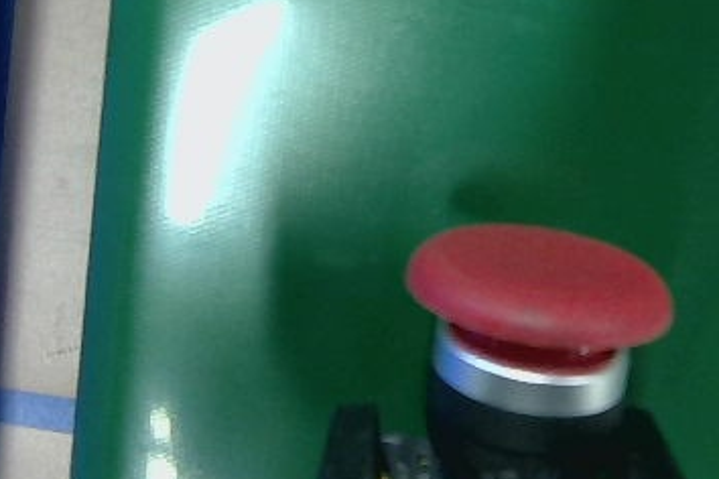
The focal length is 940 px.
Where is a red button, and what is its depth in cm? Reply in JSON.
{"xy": [514, 283], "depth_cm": 13.9}
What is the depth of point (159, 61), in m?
0.163
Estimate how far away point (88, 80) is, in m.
0.235
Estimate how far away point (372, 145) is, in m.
0.166
